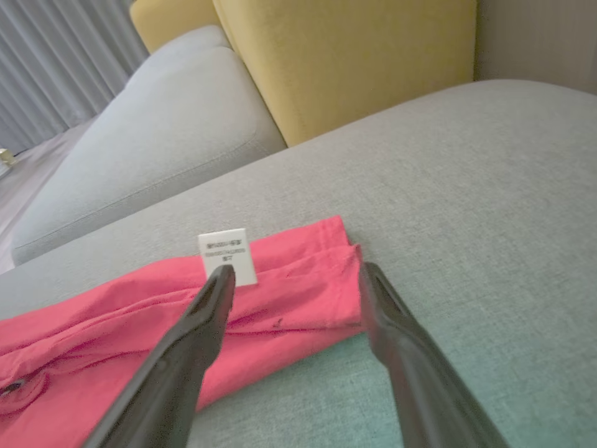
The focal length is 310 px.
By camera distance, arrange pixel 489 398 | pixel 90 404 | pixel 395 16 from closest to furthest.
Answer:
pixel 489 398
pixel 90 404
pixel 395 16

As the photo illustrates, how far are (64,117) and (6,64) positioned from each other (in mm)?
632

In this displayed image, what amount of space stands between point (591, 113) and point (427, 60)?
0.24 metres

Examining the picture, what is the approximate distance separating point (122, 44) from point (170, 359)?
12.623ft

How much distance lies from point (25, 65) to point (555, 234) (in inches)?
164.67

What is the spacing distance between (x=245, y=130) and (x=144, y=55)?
3.32 meters

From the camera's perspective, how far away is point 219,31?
1.85 meters

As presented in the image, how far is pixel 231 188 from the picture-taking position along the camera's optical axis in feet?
1.09

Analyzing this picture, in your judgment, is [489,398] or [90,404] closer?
[489,398]

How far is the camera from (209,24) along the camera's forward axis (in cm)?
232.5

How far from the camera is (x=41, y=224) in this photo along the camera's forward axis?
1.747 ft

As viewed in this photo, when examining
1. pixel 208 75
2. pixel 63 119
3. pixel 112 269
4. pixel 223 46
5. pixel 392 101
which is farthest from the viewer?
pixel 63 119

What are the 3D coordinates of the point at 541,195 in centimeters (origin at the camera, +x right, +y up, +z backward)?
(15.5, 1.8, -19.6)

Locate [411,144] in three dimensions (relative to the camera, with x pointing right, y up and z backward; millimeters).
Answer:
(103, 72, -286)

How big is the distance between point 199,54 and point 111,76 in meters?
2.54

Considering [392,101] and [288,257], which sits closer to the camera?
[288,257]

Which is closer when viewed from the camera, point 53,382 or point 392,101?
point 53,382

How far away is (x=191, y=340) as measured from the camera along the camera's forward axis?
74mm

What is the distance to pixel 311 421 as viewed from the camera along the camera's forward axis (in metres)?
0.13

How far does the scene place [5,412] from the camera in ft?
0.56

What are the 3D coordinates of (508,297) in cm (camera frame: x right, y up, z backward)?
(10.6, -3.7, -15.2)

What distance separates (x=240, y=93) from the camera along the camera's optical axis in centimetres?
71.4

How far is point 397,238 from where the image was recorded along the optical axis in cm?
20.0
